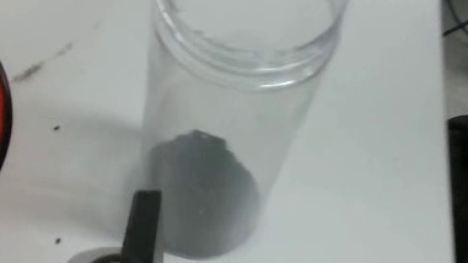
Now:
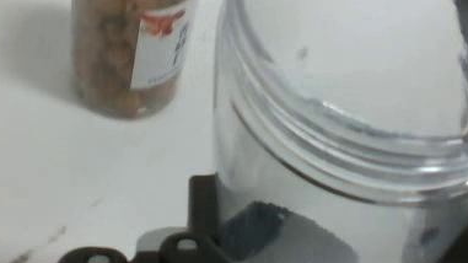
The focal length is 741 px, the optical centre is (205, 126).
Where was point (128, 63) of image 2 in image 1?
out of view
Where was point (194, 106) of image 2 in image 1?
out of view
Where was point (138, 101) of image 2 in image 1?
out of view
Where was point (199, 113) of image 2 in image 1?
out of view
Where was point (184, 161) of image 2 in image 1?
out of view
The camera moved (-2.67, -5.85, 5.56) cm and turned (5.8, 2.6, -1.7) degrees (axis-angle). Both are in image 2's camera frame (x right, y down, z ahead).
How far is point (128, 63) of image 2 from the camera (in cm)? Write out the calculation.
Match in image 1: out of view, so can't triangulate
Depth: about 38.0 cm
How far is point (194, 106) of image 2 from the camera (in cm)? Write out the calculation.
Match in image 1: out of view, so can't triangulate
Depth: about 43.5 cm
